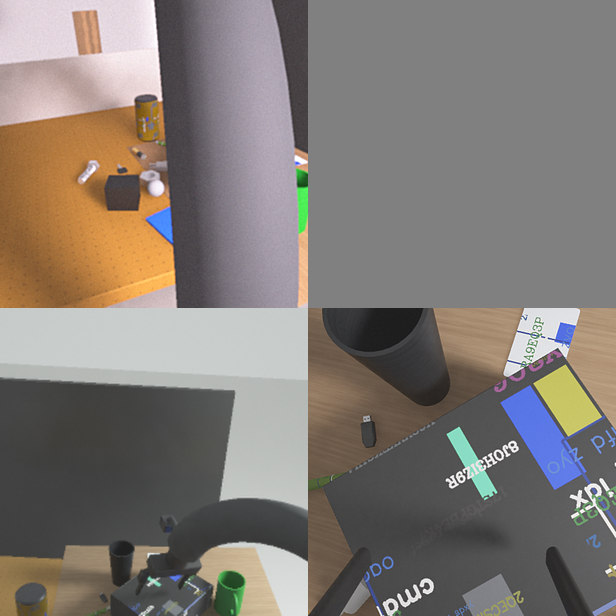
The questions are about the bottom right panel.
Operator: ok so the surface at x=525, y=356 and the box seen at x=507, y=504, which one is further away from the camera in this shot
Robot: The surface at x=525, y=356
Operator: how far away is the surface at x=317, y=394 from the camera in this shot
Robot: About 27.4 cm
Operator: Camera distance of the plug seen at x=368, y=432?
Robot: About 25.2 cm
Operator: Which is nearer to us in this shot, the card seen at x=541, y=335 or the cup seen at x=399, y=362?
Robot: The cup
Operator: Depth of the surface at x=541, y=311 minus depth of the surface at x=447, y=511?
Robot: About 7.9 cm
Operator: is the camera less than 7 cm away from the surface at x=579, y=477
Reply YES or NO.
Robot: NO
Operator: Is the surface at x=547, y=378 at less than 30 cm from the camera? Reply YES or NO.
Robot: YES
Operator: Compute the depth of the surface at x=369, y=521 in camera coordinates.
Robot: About 17.5 cm
